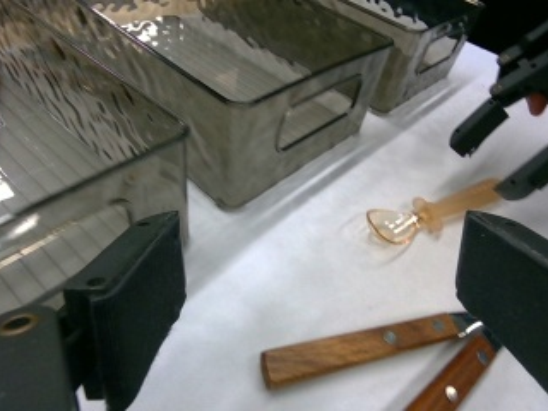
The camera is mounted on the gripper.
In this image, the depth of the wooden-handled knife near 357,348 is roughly 16.9 cm.
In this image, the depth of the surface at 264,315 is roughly 18.6 cm.
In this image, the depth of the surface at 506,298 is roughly 7.7 cm.
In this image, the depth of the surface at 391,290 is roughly 20.6 cm.
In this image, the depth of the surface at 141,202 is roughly 15.6 cm.
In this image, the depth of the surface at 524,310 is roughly 7.3 cm.
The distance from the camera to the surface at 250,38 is 35.2 cm.
